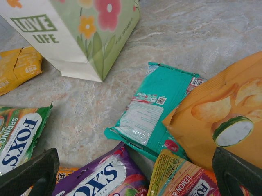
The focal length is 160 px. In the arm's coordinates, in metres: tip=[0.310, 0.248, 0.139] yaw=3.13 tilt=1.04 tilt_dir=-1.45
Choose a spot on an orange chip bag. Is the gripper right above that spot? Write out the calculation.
Orange chip bag: pixel (217, 118)
Spot straight below the gripper: (154, 176)
Error right in the image ≈ 0.076 m
Error up in the image ≈ 0.057 m
Image right, in the arm's axes = (cos(yaw), sin(yaw)) = (cos(3.13), sin(3.13)) = (-1.000, 0.012)
Image up, in the arm's axes = (-sin(yaw), cos(yaw)) = (-0.012, -1.000)
Move = error right · image right + error up · image up = 0.076 · (-1.000, 0.012) + 0.057 · (-0.012, -1.000) = (-0.077, -0.056) m
New position = tip + move = (0.310, 0.248) + (-0.077, -0.056) = (0.233, 0.192) m
Distance to move = √((-0.077)² + (-0.056)²) = 0.095 m
Lined up (within 0.02 m)? 0.095 ≥ 0.02, so no
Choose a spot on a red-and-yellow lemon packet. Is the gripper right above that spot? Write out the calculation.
Red-and-yellow lemon packet: pixel (184, 179)
Spot straight below the gripper: (154, 176)
Error right in the image ≈ 0.031 m
Error up in the image ≈ -0.005 m
Image right, in the arm's axes = (cos(yaw), sin(yaw)) = (cos(3.13), sin(3.13)) = (-1.000, 0.012)
Image up, in the arm's axes = (-sin(yaw), cos(yaw)) = (-0.012, -1.000)
Move = error right · image right + error up · image up = 0.031 · (-1.000, 0.012) + (-0.005) · (-0.012, -1.000) = (-0.031, 0.005) m
New position = tip + move = (0.310, 0.248) + (-0.031, 0.005) = (0.279, 0.253) m
Distance to move = √((-0.031)² + 0.005²) = 0.031 m
Lined up (within 0.02 m)? 0.031 ≥ 0.02, so no
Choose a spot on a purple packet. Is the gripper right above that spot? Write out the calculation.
Purple packet: pixel (102, 175)
Spot straight below the gripper: (154, 176)
Error right in the image ≈ -0.061 m
Error up in the image ≈ 0.002 m
Image right, in the arm's axes = (cos(yaw), sin(yaw)) = (cos(3.13), sin(3.13)) = (-1.000, 0.012)
Image up, in the arm's axes = (-sin(yaw), cos(yaw)) = (-0.012, -1.000)
Move = error right · image right + error up · image up = -0.061 · (-1.000, 0.012) + 0.002 · (-0.012, -1.000) = (0.061, -0.003) m
New position = tip + move = (0.310, 0.248) + (0.061, -0.003) = (0.371, 0.245) m
Distance to move = √(0.061² + (-0.003)²) = 0.061 m
Lined up (within 0.02 m)? 0.061 ≥ 0.02, so no
